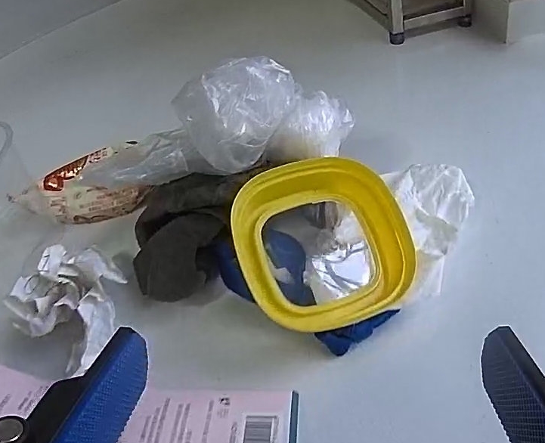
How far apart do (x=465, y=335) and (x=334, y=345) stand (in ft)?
0.194

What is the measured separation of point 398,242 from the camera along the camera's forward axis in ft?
0.624

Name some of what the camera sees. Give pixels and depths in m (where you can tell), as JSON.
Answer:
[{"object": "yellow lid", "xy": [324, 242], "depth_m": 0.231}, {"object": "dark rag", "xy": [177, 246], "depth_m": 0.221}, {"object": "pink receipt", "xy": [192, 442], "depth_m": 0.182}, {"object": "clear plastic bag", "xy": [237, 113]}]

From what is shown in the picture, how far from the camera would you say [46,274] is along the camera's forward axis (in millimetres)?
209

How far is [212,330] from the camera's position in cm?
22.2

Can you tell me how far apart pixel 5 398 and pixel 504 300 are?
0.249 m

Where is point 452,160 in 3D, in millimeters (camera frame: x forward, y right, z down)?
(259, 106, -36)

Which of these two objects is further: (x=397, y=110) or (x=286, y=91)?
(x=397, y=110)

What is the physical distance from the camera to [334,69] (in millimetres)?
346

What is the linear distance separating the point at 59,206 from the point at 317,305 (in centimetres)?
19.1

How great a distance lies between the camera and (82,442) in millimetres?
79

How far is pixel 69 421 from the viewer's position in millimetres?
77

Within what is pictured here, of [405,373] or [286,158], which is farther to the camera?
[286,158]

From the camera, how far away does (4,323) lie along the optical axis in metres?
0.254

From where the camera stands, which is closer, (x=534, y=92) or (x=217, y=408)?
(x=217, y=408)

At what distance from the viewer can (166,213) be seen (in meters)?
0.233

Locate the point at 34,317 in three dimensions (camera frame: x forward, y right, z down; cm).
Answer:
(20.9, -12.0, 4.7)

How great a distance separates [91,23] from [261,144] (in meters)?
0.387
